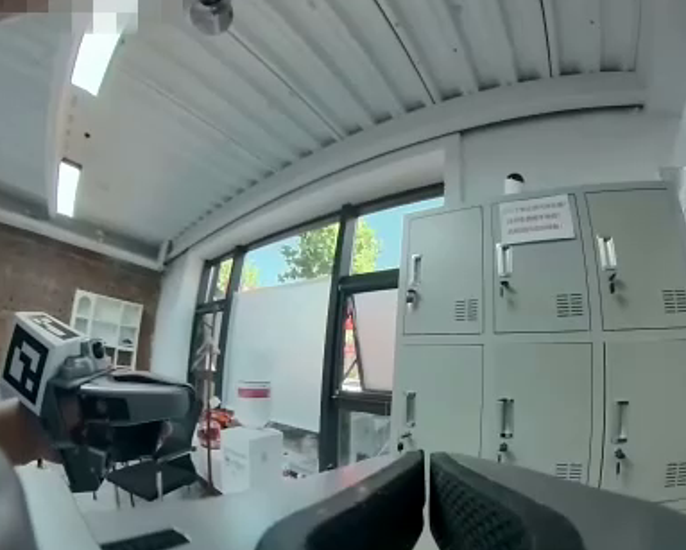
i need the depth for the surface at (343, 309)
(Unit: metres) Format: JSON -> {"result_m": 2.172}
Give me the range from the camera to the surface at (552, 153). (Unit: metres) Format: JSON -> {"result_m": 1.173}
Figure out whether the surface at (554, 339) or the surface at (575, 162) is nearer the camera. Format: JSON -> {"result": "surface at (554, 339)"}
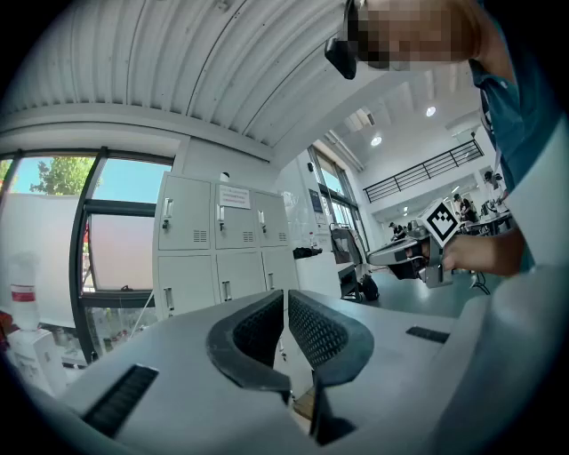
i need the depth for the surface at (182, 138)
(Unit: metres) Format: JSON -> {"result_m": 1.139}
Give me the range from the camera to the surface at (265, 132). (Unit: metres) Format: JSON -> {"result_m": 1.709}
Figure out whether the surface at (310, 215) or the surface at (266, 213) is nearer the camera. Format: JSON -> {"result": "surface at (266, 213)"}
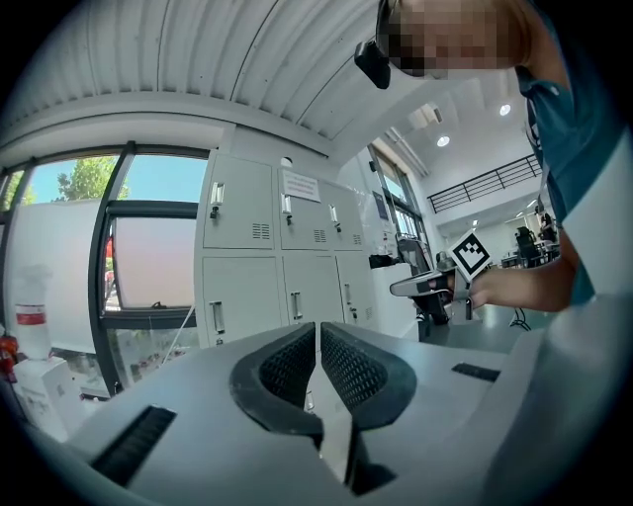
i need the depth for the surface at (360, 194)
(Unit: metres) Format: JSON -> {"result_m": 1.288}
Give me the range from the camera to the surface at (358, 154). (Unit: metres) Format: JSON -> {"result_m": 2.422}
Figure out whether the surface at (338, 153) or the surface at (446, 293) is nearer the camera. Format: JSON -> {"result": "surface at (446, 293)"}
